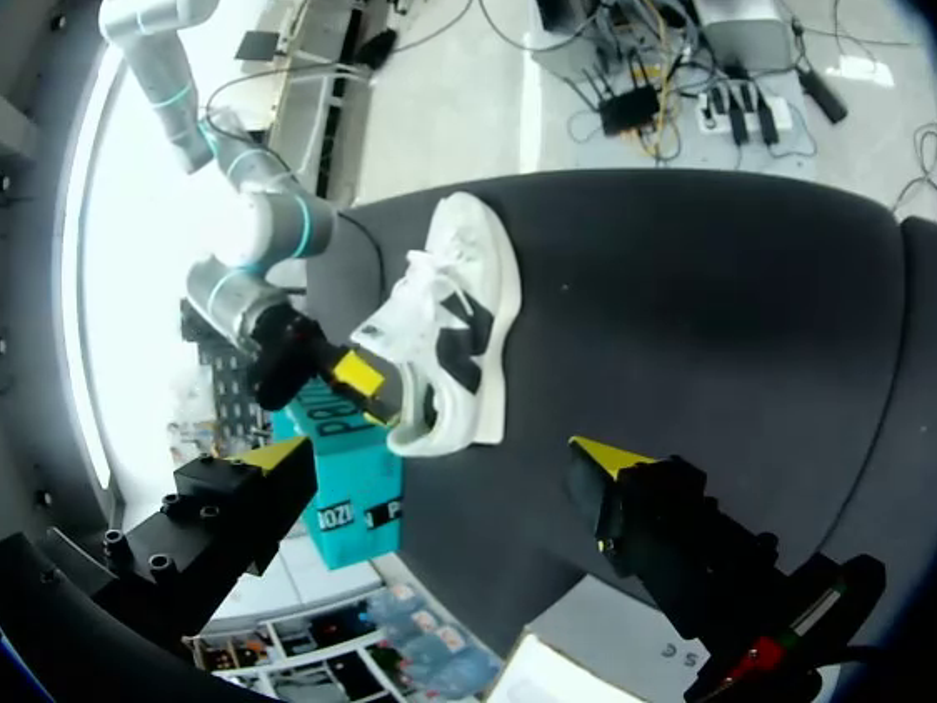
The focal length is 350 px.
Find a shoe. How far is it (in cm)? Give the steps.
Location: (442, 327)
Endpoints: (418, 456), (454, 193)
Size in the image = sqrt((454 - 418)**2 + (456 - 193)**2) = 265 px
Physical size ~ 28.3 cm
Depth = focal length * physical size / size in the image = 350 * 28.3 / 265 = 37.4 cm
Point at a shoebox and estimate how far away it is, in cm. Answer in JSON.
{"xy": [352, 512], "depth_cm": 52.1}
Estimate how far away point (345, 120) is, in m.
2.905
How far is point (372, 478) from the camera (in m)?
0.539
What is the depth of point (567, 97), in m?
0.980
